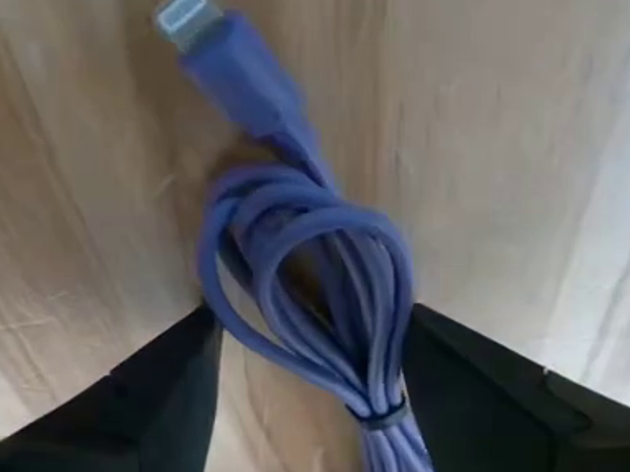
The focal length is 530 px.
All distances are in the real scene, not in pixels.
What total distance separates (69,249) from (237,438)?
0.07 meters

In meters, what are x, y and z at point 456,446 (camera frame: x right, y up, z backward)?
(0.021, -0.032, -0.084)

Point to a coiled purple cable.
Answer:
(315, 292)

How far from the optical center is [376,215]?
0.09m

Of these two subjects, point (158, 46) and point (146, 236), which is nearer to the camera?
point (158, 46)

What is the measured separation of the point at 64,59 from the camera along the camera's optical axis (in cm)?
7.1

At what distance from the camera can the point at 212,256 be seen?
0.09 metres

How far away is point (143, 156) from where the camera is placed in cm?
8.2

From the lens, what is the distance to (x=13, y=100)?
7.3 centimetres

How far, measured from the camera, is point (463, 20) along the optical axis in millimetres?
76

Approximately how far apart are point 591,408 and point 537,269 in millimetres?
46

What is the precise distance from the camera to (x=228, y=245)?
0.09 meters

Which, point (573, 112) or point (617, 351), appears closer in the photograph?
point (573, 112)

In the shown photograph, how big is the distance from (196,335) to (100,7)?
5.1cm

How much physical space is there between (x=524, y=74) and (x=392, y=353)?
5.4cm

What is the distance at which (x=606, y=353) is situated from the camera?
13.2cm

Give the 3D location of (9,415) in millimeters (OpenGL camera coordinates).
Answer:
(-74, -44, -122)

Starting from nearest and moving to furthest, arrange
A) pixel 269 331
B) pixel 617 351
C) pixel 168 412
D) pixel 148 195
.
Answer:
pixel 168 412 → pixel 148 195 → pixel 269 331 → pixel 617 351
